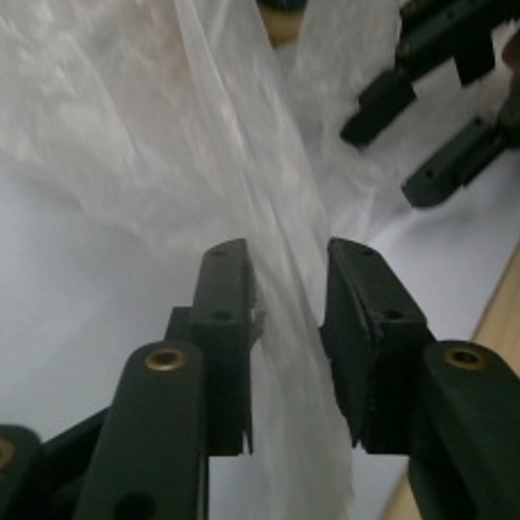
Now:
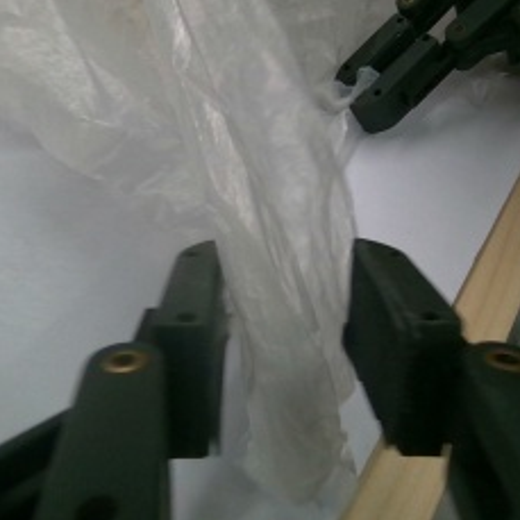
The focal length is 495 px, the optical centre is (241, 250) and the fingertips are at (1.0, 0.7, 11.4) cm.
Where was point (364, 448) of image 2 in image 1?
[381, 490]
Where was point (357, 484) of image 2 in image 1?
out of view
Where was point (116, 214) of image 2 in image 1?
[149, 267]
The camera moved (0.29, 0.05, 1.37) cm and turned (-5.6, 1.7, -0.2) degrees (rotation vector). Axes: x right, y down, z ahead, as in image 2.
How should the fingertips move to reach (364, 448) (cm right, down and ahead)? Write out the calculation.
Match in image 1: (381, 490)
Lens distortion: small
Without the rotation = (381, 490) rotated by (5.6, -1.7, 0.2) degrees = (359, 432)
Parallax in y = 432 - 448 = -16 px
Pixels from centre = 432 - 250 = 182 px
Depth = (focal length * move down - pixels from centre * move ahead) / parallax = (495 * 0.05 - 182 * 1.37) / (-16) = (24.75 - 249.34) / (-16) = -224.59 / (-16) = 14.0 cm
Right of the camera = (x - centre x) * depth / focal length = (364 - 241) * 14.0 / 495 = 3.5 cm
Down from the camera = (y - centre y) * depth / focal length = (448 - 250) * 14.0 / 495 = 5.6 cm
From the fingertips = (right, down, depth) - fingertips = (3.5, 5.6, 14.0) - (1.0, 0.7, 11.4) = (2.5, 4.9, 2.6) cm
If I closed now, would that point be between the fingertips? no
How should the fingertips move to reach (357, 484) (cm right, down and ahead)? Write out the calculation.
Match in image 1: out of view, so can't triangulate
Depth by eye ≈ 13.5 cm
Right of the camera = (x - centre x) * depth / focal length = (357 - 241) * 13.5 / 495 = 3.2 cm
Down from the camera = (y - centre y) * depth / focal length = (484 - 250) * 13.5 / 495 = 6.4 cm
From the fingertips = (right, down, depth) - fingertips = (3.2, 6.4, 13.5) - (1.0, 0.7, 11.4) = (2.2, 5.7, 2.1) cm
If I closed now, would that point be between the fingertips? no
